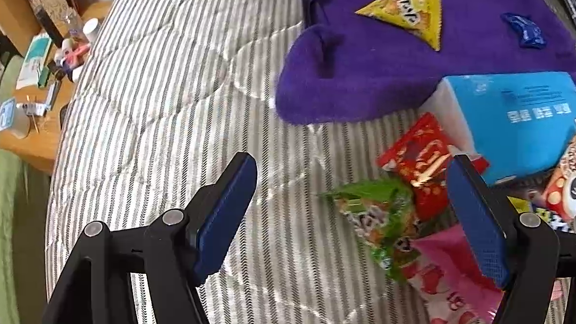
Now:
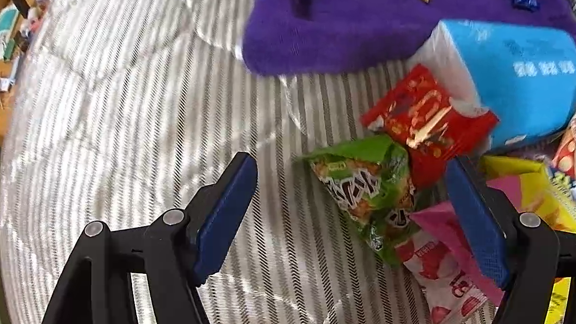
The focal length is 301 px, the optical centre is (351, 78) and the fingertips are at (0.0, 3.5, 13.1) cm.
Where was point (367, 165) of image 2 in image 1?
[378, 202]
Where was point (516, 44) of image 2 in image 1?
[513, 93]
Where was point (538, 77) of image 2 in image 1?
[532, 121]
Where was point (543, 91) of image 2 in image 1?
[535, 134]
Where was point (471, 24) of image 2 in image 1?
[472, 77]
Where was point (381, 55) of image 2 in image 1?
[395, 104]
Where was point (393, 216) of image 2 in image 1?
[400, 242]
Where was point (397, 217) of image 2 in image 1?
[404, 243]
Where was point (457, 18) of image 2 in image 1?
[461, 71]
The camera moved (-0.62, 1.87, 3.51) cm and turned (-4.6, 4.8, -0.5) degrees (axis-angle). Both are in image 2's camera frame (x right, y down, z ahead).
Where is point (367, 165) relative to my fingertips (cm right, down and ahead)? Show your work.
Match in image 1: (378, 202)
Lens distortion: too large to triangulate
Estimated depth ≈ 13.9 cm
Right of the camera = (x - centre x) × depth / focal length = (367 - 351) × 13.9 / 301 = 0.7 cm
Down from the camera = (y - centre y) × depth / focal length = (165 - 78) × 13.9 / 301 = 4.0 cm
From the fingertips = (right, down, depth) - fingertips = (0.7, 4.0, 13.9) - (0.0, 3.5, 13.1) = (0.7, 0.5, 0.8) cm
Would closing now pinch that exact spot? maybe
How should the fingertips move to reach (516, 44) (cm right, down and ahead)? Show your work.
Match in image 1: (513, 93)
Lens distortion: large, but it mostly cancels out here
Corrected for the turn = (513, 93) rotated by (4.6, -4.8, 0.5) degrees = (482, 70)
Shift in x = 482 - 516 = -34 px
Pixels from centre = 482 - 351 = 131 px
Depth = (focal length × move right - pixels from centre × move ahead) / shift = (301 × (-0.62) - 131 × 3.51) / (-34) = (-186.62 - 459.81) / (-34) = -646.43 / (-34) = 19.0 cm
Right of the camera ≈ 11.8 cm
Down from the camera ≈ -2.4 cm
From the fingertips = (right, down, depth) - fingertips = (11.8, -2.4, 19.0) - (0.0, 3.5, 13.1) = (11.8, -5.9, 5.9) cm
Would closing now pinch that exact spot? no
